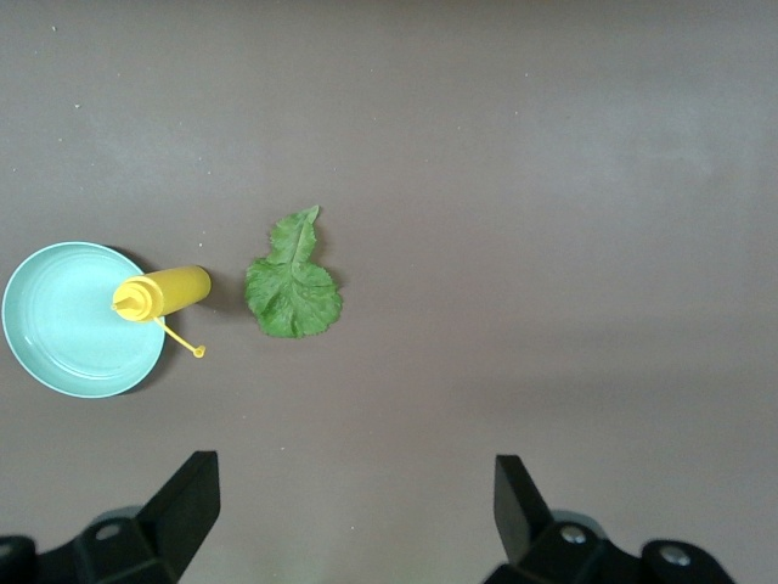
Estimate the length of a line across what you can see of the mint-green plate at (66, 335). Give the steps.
Physical size ~ 19.8 cm
Edges: (52, 246), (107, 396)
Size in pixels = sqrt((107 - 52)**2 + (396 - 246)**2) = 160 px
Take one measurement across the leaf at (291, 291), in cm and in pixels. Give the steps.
Physical size ~ 14.3 cm
Edges: (275, 227), (302, 335)
Size in pixels = sqrt((302 - 275)**2 + (335 - 227)**2) = 111 px
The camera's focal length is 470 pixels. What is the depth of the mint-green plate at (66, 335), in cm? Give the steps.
Depth = focal length * physical size / size in pixels = 470 * 19.8 / 160 = 58.2 cm
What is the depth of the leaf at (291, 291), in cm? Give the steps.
Depth = focal length * physical size / size in pixels = 470 * 14.3 / 111 = 60.5 cm
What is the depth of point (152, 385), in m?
0.622
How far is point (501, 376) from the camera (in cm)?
63.0
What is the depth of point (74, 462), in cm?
63.6
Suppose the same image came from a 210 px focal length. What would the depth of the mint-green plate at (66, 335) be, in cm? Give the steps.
Depth = focal length * physical size / size in pixels = 210 * 19.8 / 160 = 26.0 cm
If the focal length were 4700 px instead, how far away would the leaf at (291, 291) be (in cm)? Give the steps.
Depth = focal length * physical size / size in pixels = 4700 * 14.3 / 111 = 605.5 cm
